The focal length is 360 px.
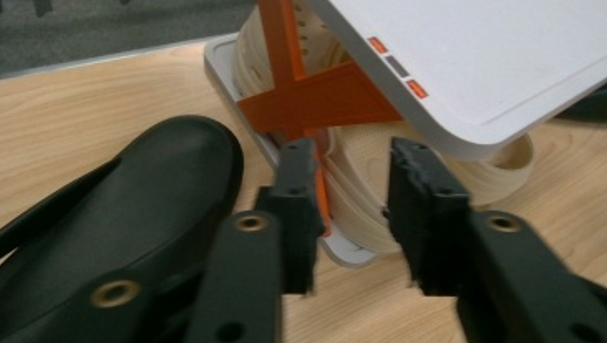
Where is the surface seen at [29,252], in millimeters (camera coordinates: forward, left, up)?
(234, 173, -51)

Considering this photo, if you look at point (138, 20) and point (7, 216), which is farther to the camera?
point (138, 20)

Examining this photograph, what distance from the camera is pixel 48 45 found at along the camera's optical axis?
4.044ft

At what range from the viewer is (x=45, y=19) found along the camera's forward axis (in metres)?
1.289

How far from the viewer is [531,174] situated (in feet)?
1.181

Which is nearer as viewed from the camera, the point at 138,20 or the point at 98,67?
the point at 98,67

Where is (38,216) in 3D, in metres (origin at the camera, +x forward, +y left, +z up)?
(0.241, 0.173, -0.029)

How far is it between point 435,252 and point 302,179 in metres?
0.035

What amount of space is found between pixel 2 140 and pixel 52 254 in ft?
0.383

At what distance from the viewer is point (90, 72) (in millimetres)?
330

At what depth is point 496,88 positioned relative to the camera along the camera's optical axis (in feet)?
0.508

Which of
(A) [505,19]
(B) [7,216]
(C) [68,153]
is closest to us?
(A) [505,19]

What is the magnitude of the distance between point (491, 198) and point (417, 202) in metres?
0.245

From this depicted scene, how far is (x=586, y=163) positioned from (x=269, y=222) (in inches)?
17.48

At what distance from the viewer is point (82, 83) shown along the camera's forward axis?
0.322 meters

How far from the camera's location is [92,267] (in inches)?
8.99

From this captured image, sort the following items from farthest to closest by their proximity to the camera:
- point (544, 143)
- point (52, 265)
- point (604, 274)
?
point (544, 143) → point (604, 274) → point (52, 265)

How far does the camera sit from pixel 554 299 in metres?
0.052

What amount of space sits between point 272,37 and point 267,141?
108 millimetres

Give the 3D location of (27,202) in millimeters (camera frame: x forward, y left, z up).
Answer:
(262, 196, -22)

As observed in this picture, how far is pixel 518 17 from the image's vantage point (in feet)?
0.622

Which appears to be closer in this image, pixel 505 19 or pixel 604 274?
pixel 505 19

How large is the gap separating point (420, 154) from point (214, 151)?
0.687 feet
